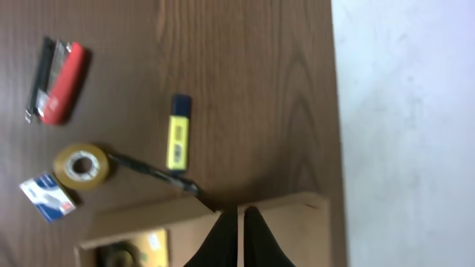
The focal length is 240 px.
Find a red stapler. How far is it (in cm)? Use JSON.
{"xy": [60, 84], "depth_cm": 27.9}
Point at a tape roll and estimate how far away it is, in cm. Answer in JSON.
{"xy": [84, 166], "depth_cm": 30.4}
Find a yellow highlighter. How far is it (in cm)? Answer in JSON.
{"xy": [177, 141], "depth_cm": 34.4}
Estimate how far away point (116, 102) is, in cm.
32.4
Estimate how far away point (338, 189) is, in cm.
50.0
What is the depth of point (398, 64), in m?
0.390
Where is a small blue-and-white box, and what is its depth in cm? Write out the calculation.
Pixel: (45, 196)
Edges: (33, 178), (64, 215)
Size in pixels = sqrt((64 - 33)**2 + (215 - 178)**2) = 48 px
Real size ~ 5.5 cm
Depth = focal length * real size / size in pixels = 240 * 5.5 / 48 = 27.5 cm
